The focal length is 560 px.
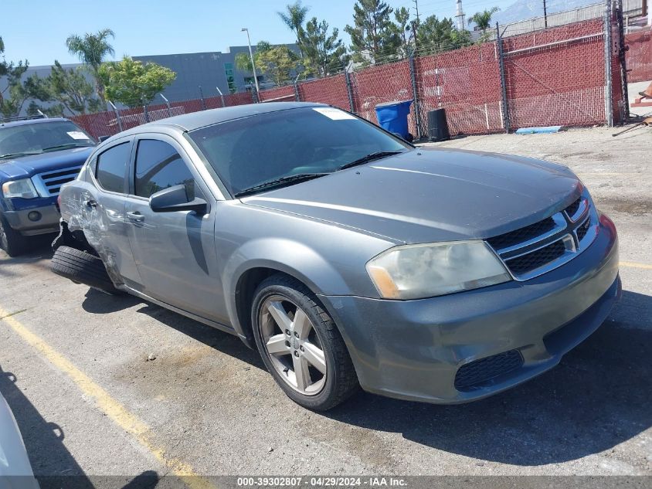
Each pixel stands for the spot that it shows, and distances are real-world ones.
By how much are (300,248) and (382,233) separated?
453 mm

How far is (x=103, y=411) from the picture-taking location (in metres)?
3.58

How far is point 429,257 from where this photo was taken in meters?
2.54

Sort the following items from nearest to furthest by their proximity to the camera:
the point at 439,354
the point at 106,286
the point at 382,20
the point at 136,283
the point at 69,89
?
the point at 439,354 → the point at 136,283 → the point at 106,286 → the point at 69,89 → the point at 382,20

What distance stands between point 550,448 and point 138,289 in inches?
131

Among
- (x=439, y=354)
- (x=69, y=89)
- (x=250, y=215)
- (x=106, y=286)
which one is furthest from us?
(x=69, y=89)

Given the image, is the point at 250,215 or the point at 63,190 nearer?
the point at 250,215

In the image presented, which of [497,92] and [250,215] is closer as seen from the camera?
[250,215]

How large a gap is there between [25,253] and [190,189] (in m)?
6.17

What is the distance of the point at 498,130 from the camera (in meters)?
13.6

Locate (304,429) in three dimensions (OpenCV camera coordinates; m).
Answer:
(-0.11, 1.00, 3.03)

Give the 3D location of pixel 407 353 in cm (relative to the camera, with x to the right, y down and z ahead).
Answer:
(37, 49, 252)

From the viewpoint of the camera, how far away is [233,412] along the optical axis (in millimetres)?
3312

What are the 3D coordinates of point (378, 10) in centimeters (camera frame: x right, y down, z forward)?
(615, -2720, 6532)

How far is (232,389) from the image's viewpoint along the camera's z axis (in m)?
3.57

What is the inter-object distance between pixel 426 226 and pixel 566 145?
8951 millimetres

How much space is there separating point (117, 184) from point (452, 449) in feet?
10.7

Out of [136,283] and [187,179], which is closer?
[187,179]

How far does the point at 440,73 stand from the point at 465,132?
163cm

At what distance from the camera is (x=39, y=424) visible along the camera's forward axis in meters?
3.53

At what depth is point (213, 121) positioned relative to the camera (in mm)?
3984

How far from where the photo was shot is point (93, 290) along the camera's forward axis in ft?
20.6

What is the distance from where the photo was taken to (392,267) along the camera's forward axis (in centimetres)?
254
